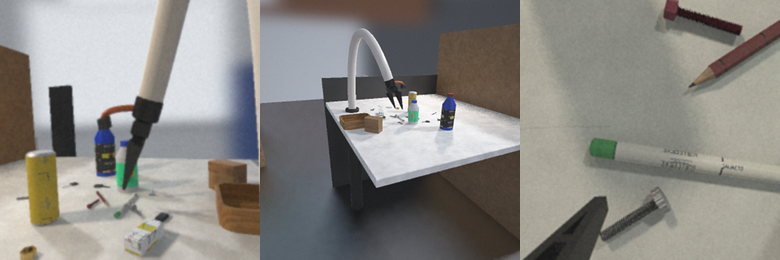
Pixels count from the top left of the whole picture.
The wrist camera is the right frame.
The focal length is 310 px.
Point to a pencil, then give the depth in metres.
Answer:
[766,36], 0.155 metres

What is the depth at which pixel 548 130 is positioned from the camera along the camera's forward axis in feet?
0.560

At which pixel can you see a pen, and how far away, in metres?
[697,163], 0.160 metres

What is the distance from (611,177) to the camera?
0.172 metres

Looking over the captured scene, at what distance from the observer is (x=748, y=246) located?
17.3cm

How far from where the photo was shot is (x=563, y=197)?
173 mm

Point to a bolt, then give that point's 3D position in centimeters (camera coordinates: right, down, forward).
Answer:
[638,214], at (-0.5, 4.3, 16.3)

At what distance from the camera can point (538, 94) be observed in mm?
169

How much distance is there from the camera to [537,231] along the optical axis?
0.175 metres
